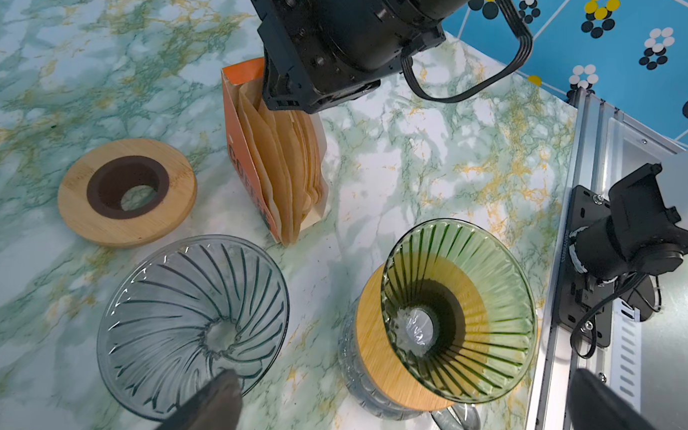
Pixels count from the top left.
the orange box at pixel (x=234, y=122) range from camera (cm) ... 30
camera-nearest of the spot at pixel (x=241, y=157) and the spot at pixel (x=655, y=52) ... spot at pixel (x=241, y=157)
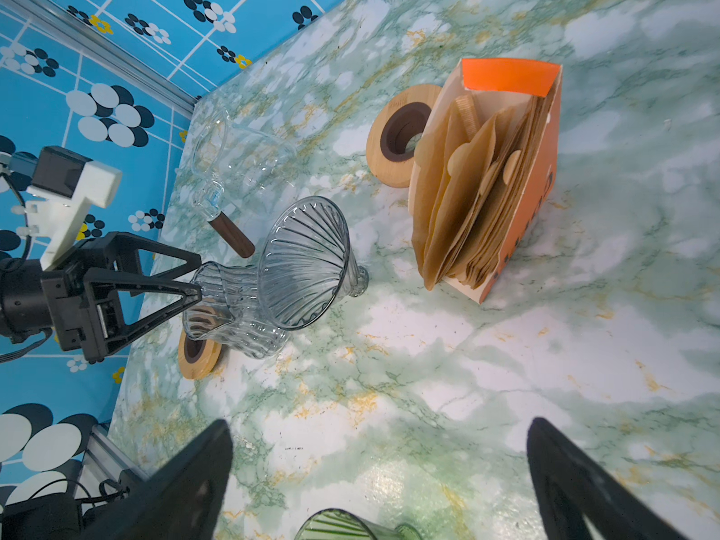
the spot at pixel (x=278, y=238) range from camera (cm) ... 30
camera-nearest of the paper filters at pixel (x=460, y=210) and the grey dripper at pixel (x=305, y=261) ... paper filters
